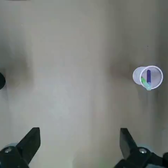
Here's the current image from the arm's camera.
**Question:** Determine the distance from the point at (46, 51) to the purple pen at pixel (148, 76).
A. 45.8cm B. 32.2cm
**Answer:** A

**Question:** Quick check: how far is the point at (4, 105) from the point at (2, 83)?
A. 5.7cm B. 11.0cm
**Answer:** B

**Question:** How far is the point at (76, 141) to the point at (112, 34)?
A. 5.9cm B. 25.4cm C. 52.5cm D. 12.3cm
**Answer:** C

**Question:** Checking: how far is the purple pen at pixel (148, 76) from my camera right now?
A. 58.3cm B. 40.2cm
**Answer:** A

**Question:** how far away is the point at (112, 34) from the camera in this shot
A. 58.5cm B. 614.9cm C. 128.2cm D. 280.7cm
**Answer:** A

